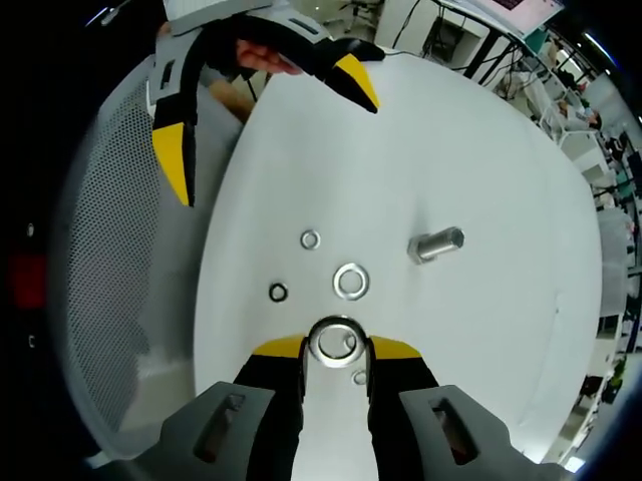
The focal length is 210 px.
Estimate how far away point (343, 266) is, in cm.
20.4
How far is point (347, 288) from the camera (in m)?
0.202
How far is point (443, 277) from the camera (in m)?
0.209
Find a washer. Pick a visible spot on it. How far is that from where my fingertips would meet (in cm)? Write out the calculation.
Where the fingertips would meet: at (334, 342), depth ≈ 12.5 cm
Washer: at (353, 268), depth ≈ 20.5 cm
Ahead = object depth − fingertip depth = 20.5 − 12.5 = 8.0 cm
Right of the fingertips ≈ 2.0 cm
Down from the fingertips ≈ -4.0 cm
Distance = √(ahead² + right² + down²) = √(8.0² + 2.0² + (-4.0)²) = 9.2 cm
